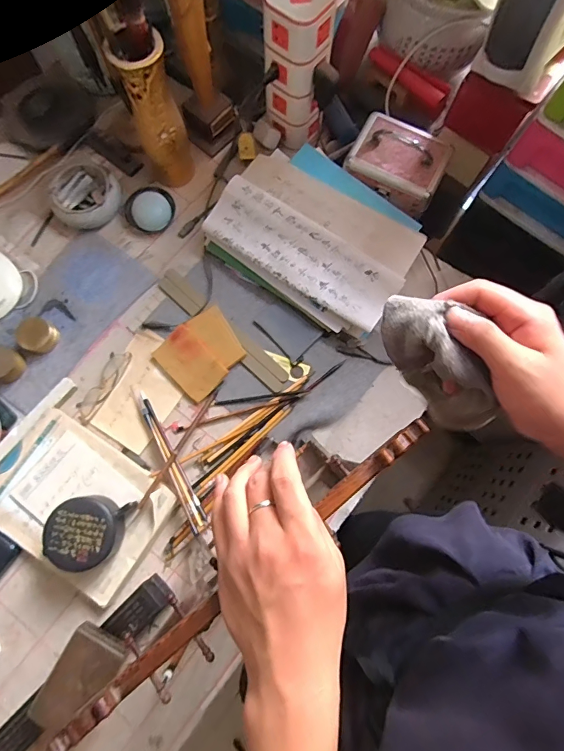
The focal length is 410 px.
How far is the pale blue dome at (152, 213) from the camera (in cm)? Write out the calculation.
Edge pixels: (123, 210), (175, 210)
Physical size ≈ 9.5 cm
Apparent size = 175 − 123 = 52 px
Distance = focal length × physical size ÷ apparent size = 410 × 9.5 ÷ 52 = 74.9 cm
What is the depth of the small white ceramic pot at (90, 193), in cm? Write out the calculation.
Edge pixels: (49, 197), (122, 197)
Physical size ≈ 13.2 cm
Apparent size = 122 − 49 = 73 px
Distance = focal length × physical size ÷ apparent size = 410 × 13.2 ÷ 73 = 74.1 cm
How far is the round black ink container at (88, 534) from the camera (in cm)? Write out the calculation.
Edge pixels: (42, 534), (123, 534)
Physical size ≈ 11.9 cm
Apparent size = 123 − 42 = 81 px
Distance = focal length × physical size ÷ apparent size = 410 × 11.9 ÷ 81 = 60.2 cm
